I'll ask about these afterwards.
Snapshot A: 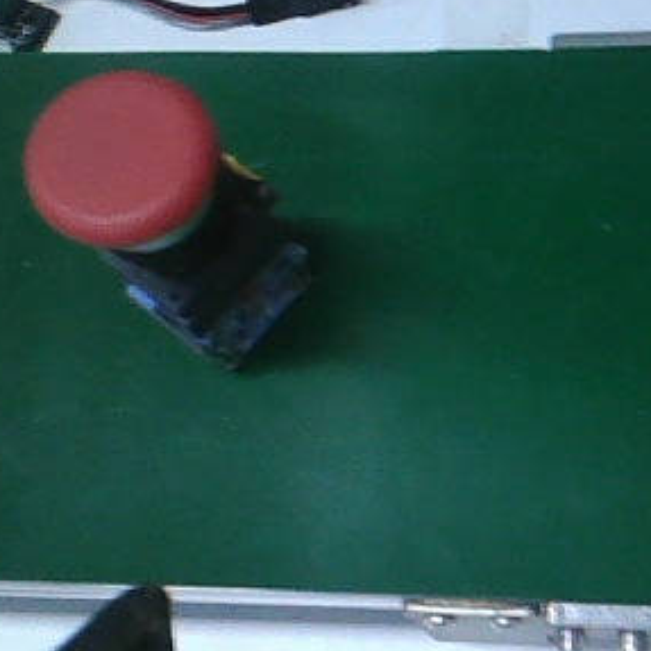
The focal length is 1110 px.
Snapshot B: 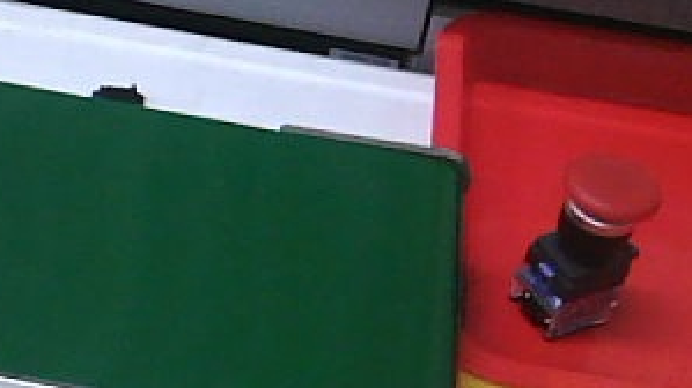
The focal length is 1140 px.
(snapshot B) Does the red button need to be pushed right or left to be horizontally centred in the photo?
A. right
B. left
B
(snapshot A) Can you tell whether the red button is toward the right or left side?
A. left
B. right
A
